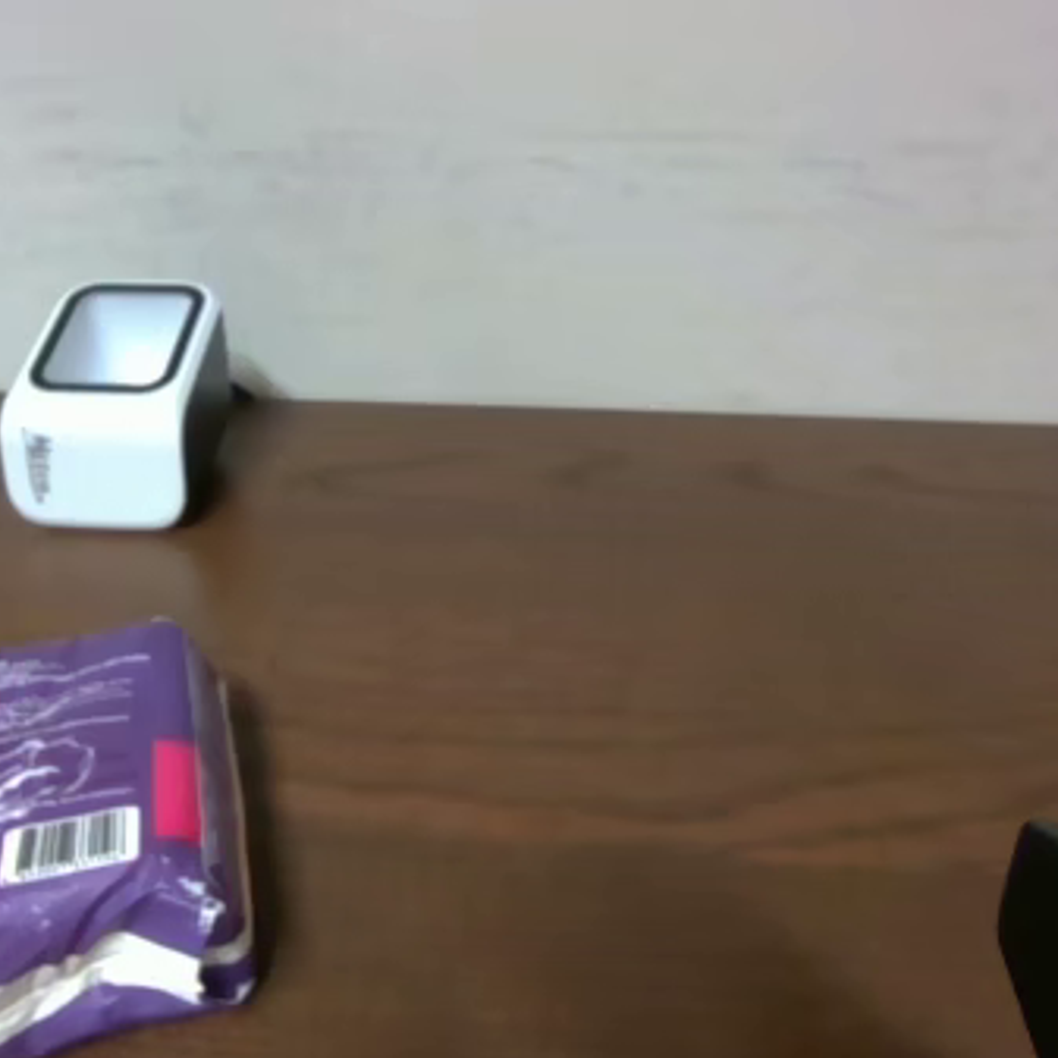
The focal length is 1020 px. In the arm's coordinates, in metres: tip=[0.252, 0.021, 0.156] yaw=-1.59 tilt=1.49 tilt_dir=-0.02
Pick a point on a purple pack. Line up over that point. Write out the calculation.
Purple pack: at (32, 758)
Where the gripper would land: below the picture
Offset right in the picture ≈ -0.116 m
Offset up in the picture ≈ 0.142 m
Picture right, in the arm's axes = (cos(yaw), sin(yaw)) = (cos(-1.59), sin(-1.59)) = (-0.019, -1.000)
Picture up, in the arm's axes = (-sin(yaw), cos(yaw)) = (1.000, -0.019)
Move = offset right × picture right + offset up × picture up = -0.116 × (-0.019, -1.000) + 0.142 × (1.000, -0.019) = (0.144, 0.113) m
Target = tip + move = (0.252, 0.021) + (0.144, 0.113) = (0.396, 0.134) m
Distance to move = √(0.144² + 0.113²) = 0.183 m
Lined up to begin with (within 0.02 m)? 0.183 ≥ 0.02, so no
